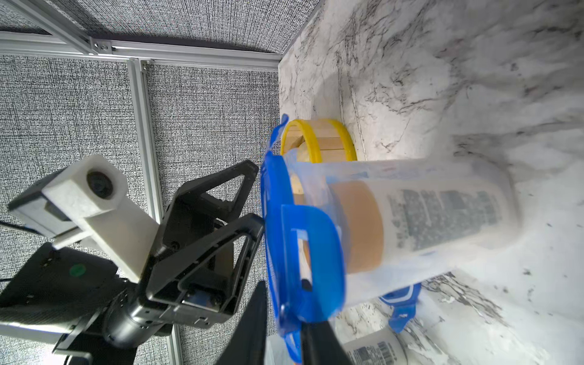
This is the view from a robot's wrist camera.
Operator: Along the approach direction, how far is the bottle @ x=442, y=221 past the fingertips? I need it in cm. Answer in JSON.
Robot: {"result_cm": 2.3}
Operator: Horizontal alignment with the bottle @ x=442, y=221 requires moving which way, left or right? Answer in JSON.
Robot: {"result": "right"}
